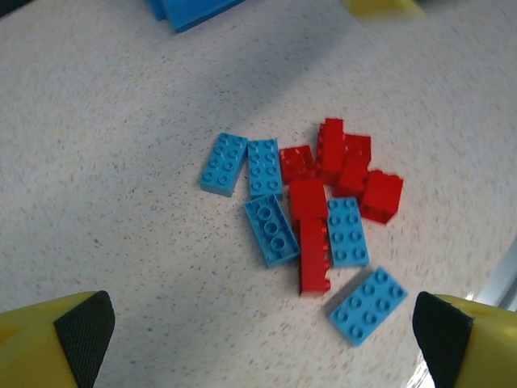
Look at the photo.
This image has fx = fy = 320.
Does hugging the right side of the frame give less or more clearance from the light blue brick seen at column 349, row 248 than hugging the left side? less
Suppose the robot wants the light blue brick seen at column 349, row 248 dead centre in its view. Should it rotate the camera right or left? right
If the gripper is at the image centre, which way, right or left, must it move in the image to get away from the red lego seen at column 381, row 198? left
